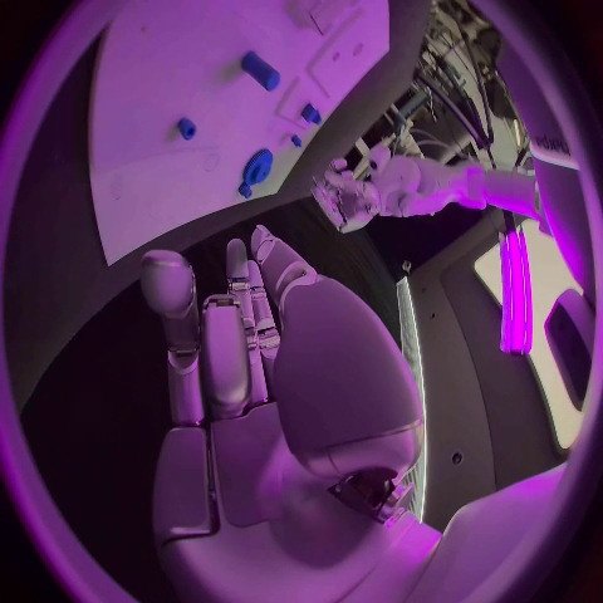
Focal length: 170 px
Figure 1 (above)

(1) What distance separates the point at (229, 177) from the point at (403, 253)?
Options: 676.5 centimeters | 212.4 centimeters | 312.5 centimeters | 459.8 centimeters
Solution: 312.5 centimeters
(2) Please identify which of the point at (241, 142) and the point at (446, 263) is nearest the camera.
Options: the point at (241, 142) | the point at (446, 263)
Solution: the point at (241, 142)
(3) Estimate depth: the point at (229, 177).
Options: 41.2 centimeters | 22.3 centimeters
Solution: 22.3 centimeters
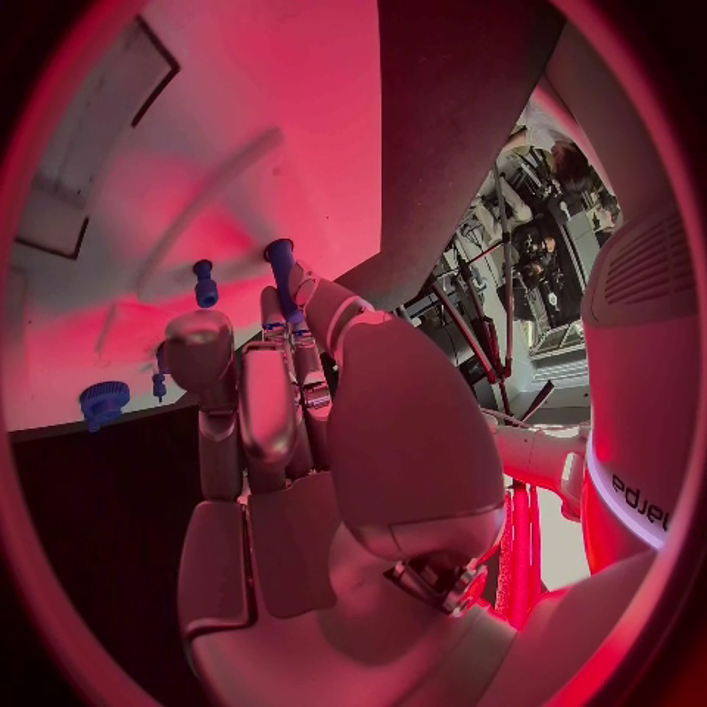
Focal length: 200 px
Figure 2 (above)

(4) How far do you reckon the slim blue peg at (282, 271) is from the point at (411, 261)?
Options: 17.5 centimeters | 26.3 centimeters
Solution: 26.3 centimeters
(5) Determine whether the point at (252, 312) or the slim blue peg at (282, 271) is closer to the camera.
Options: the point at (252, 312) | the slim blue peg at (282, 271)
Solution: the slim blue peg at (282, 271)
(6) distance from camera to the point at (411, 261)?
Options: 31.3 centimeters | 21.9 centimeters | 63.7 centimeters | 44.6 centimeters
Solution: 31.3 centimeters
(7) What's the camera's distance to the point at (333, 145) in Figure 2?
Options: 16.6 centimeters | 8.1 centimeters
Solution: 8.1 centimeters
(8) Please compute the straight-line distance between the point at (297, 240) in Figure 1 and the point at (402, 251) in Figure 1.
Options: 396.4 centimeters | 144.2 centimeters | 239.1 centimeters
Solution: 239.1 centimeters
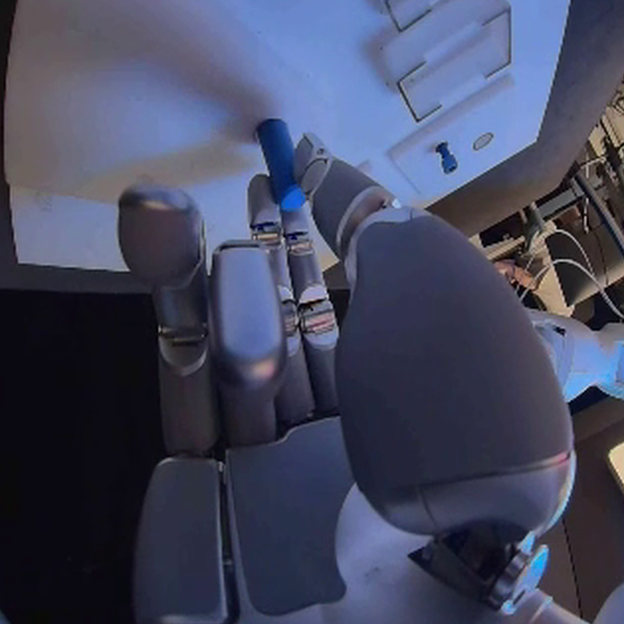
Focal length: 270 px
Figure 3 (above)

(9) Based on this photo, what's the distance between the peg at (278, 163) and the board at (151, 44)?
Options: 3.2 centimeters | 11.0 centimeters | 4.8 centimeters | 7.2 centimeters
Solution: 7.2 centimeters
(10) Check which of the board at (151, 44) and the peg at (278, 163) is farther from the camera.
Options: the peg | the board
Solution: the peg
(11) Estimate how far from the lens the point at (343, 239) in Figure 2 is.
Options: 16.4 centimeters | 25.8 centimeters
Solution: 16.4 centimeters
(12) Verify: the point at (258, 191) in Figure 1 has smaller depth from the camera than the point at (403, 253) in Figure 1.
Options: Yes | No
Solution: Yes
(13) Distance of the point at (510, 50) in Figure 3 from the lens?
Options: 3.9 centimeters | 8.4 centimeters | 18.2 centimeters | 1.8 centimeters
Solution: 8.4 centimeters
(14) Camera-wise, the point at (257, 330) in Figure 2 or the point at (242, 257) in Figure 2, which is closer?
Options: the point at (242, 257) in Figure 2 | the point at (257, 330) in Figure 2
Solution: the point at (242, 257) in Figure 2
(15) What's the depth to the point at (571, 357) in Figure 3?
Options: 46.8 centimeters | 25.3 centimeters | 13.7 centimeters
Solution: 25.3 centimeters
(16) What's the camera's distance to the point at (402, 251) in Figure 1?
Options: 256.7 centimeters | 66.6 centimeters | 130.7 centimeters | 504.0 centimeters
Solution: 256.7 centimeters
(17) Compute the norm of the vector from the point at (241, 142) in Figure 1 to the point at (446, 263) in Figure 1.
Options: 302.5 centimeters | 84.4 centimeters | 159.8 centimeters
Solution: 302.5 centimeters
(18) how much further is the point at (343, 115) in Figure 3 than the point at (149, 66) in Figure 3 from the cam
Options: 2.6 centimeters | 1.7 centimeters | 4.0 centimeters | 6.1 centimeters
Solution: 6.1 centimeters
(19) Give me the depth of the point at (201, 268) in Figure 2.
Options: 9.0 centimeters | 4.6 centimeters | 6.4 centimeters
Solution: 9.0 centimeters
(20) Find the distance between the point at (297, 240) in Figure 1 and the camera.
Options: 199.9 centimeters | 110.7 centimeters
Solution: 110.7 centimeters
